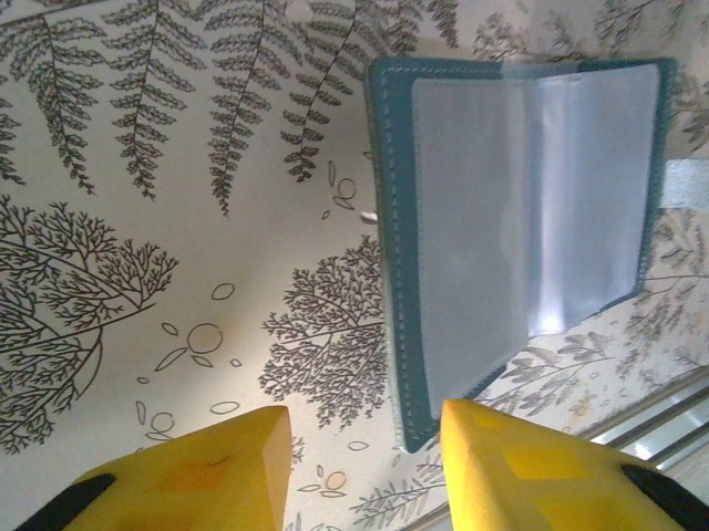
The distance from the camera to pixel column 256, row 225 is 11.7 centimeters.
Along the camera's viewing axis, pixel column 309, row 95 is 11.5 centimeters out.
The range from the camera to pixel column 221, row 298 is 11.7 centimeters.
The range from the camera to pixel column 347, row 261 is 13.2 centimeters.
The segment joining pixel column 309, row 95 and pixel column 256, row 225 has a length of 3.8 centimeters.
The direct distance between pixel column 167, row 147 and pixel column 142, row 320 works out to 4.3 centimeters.
